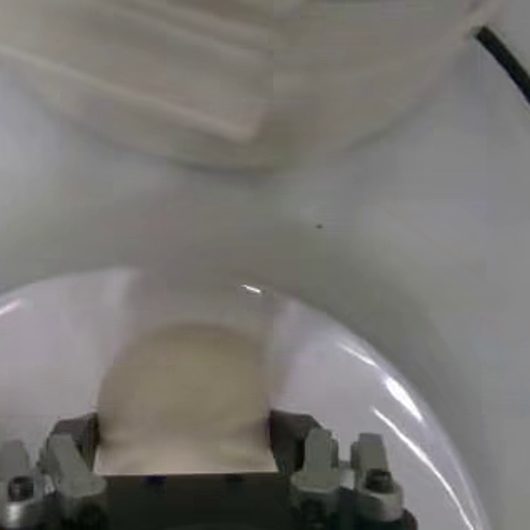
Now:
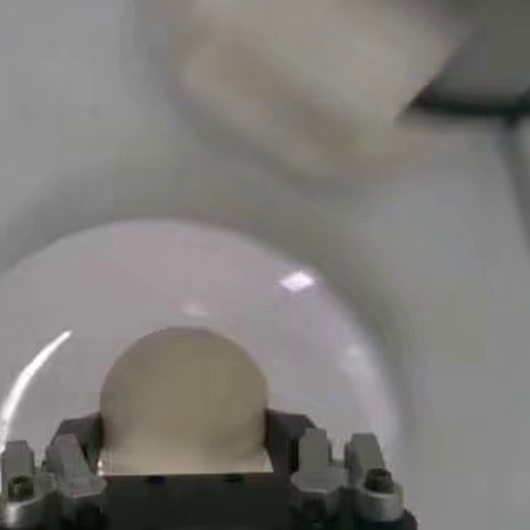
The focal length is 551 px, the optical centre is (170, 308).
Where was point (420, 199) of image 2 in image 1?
[404, 160]
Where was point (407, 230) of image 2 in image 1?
[399, 204]
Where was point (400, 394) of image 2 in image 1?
[455, 422]
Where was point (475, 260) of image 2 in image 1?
[500, 220]
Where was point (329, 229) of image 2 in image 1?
[296, 228]
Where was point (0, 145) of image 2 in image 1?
out of view
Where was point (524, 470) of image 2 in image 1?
out of view
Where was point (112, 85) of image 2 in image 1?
out of view
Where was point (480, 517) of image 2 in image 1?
out of view
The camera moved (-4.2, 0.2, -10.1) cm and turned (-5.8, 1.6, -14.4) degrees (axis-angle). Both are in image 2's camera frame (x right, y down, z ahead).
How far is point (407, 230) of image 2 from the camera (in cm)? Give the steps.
Same point in image 1: (399, 204)
Lens distortion: small
Corrected for the turn = (399, 204) rotated by (5.8, -1.6, 14.4) degrees = (411, 207)
Shift in y = 207 - 230 = -23 px
Pixels from centre = 207 - 308 = -101 px
Depth = (focal length * move down - pixels from centre * move ahead) / shift = (551 * 0.2 - (-101) * (-10.1)) / (-23) = (110.2 - 1020.1) / (-23) = -909.9 / (-23) = 39.6 cm
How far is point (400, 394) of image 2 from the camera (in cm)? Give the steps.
Same point in image 1: (455, 422)
Lens distortion: small
Corrected for the turn = (455, 422) rotated by (5.8, -1.6, 14.4) degrees = (401, 427)
Shift in y = 427 - 394 = 33 px
Pixels from centre = 427 - 308 = 119 px
Depth = (focal length * move down - pixels from centre * move ahead) / shift = (551 * 0.2 - 119 * (-10.1)) / 33 = (110.2 - (-1201.9)) / 33 = 1312.1 / 33 = 39.8 cm
